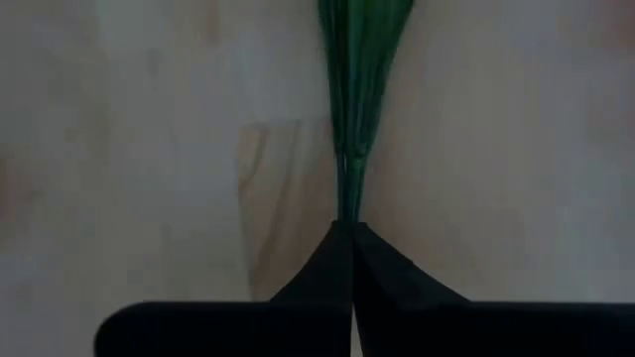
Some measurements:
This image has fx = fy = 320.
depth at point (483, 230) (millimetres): 122
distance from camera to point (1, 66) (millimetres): 116
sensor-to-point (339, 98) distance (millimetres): 119
